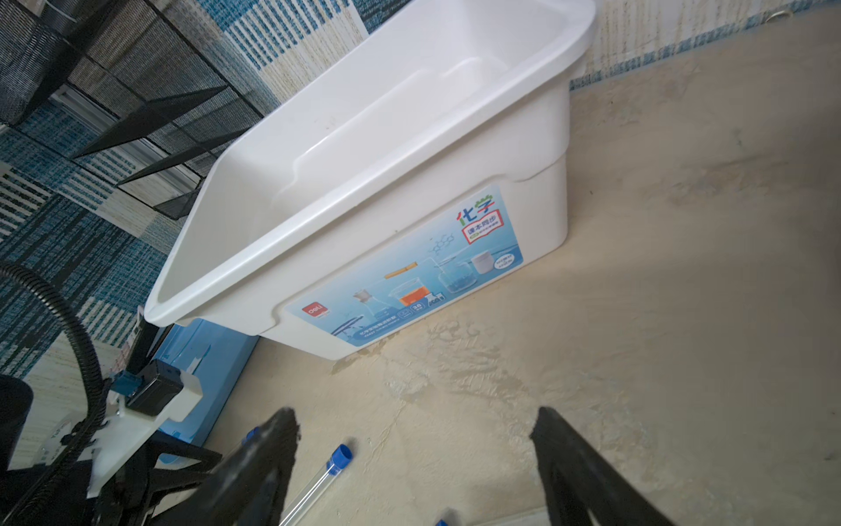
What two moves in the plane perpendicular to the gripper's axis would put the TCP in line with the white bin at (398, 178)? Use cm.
0.7 cm left, then 5.3 cm up
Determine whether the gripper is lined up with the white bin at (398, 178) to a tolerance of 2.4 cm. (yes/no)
No
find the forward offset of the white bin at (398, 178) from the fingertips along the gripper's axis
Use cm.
9.5 cm
